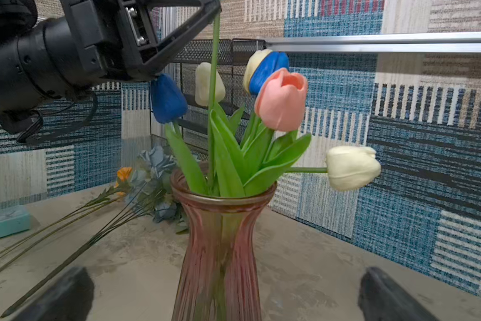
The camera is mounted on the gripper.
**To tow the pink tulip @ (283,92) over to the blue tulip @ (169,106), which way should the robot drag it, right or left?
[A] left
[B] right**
[A] left

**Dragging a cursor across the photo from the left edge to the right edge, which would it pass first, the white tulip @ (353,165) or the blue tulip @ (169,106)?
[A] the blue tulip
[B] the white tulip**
[A] the blue tulip

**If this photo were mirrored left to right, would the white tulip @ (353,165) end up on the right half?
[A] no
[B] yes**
[A] no

